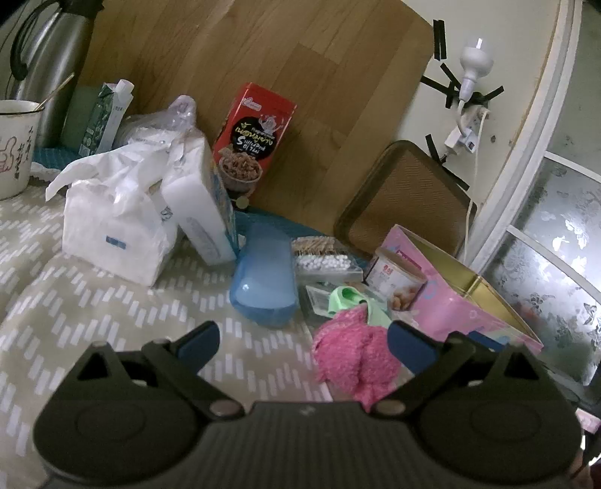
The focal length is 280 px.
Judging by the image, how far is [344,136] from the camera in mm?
501

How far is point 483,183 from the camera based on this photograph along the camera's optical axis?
2.170 ft

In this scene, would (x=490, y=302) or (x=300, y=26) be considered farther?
(x=490, y=302)

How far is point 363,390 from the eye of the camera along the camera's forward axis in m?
0.164

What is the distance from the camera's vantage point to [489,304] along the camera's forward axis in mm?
551

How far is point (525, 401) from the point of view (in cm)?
4.8

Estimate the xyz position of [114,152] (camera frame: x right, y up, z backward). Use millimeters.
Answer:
(-133, 73, -149)

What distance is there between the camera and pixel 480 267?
708mm

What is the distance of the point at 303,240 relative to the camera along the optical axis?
333mm

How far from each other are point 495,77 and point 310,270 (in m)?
0.732

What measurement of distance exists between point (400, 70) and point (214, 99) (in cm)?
36.7

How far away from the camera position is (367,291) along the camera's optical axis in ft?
1.081

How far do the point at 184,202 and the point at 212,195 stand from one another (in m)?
0.021

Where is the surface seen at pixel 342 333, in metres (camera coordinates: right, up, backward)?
(0.021, -0.046, -0.167)

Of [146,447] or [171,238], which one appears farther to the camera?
[171,238]

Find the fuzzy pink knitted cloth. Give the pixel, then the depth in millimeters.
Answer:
(352, 354), 158 millimeters

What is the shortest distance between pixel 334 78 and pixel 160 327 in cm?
48.9

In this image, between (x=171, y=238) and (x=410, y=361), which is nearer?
(x=410, y=361)
